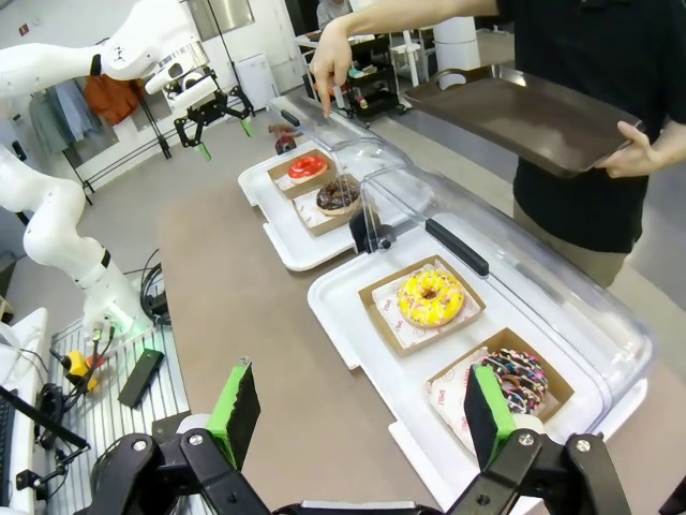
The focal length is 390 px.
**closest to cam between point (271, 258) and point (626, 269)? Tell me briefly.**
That's point (271, 258).

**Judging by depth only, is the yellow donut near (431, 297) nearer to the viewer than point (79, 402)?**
Yes.

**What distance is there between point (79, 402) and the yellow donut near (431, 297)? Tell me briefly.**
It's about 86.5 cm.

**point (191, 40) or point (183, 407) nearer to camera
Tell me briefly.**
Going with point (191, 40).

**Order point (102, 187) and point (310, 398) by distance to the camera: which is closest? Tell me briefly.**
I'd say point (310, 398).

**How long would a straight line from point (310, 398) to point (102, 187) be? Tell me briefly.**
Looks like 404.0 cm.

